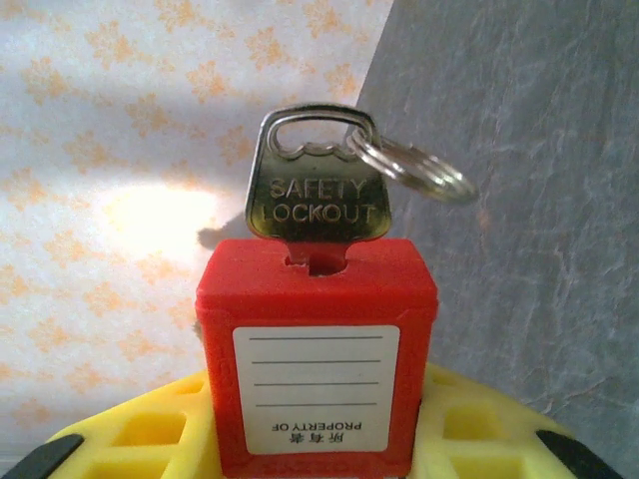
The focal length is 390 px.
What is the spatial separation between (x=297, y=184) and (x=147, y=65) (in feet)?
1.800

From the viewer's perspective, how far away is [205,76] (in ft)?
1.771

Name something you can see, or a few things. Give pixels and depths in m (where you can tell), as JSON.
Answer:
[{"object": "padlock", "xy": [318, 359], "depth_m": 0.065}, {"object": "key ring", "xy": [414, 170]}]

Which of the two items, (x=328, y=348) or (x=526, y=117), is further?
(x=526, y=117)

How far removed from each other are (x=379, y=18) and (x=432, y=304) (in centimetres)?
62.9

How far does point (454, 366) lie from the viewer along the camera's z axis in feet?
1.046

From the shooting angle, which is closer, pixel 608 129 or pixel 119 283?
pixel 608 129

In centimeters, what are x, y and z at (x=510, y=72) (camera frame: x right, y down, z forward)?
(17.0, -14.6, 33.7)

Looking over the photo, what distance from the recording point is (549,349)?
0.253 m

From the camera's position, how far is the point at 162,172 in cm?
56.4

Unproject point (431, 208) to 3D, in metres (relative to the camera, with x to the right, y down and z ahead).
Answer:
(0.117, -0.032, 0.391)

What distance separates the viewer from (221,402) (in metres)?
0.068

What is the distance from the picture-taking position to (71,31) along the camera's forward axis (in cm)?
47.9

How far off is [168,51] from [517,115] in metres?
0.437

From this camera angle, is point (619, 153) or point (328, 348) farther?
point (619, 153)

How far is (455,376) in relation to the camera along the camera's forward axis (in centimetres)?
8.1

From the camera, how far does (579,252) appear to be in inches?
9.83

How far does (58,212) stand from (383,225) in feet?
1.964
